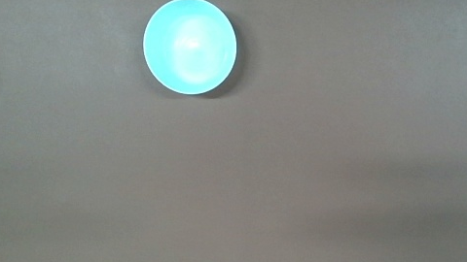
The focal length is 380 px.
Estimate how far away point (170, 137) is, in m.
0.55
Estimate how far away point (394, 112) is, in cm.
53.3
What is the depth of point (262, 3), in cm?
50.9
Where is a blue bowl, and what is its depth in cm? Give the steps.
Pixel: (189, 41)
Edges: (143, 46), (235, 46)
Size in pixels = 235 - 143 = 92 px
True size: about 12.0 cm
Depth = focal length * true size / size in pixels = 380 * 12.0 / 92 = 49.6 cm
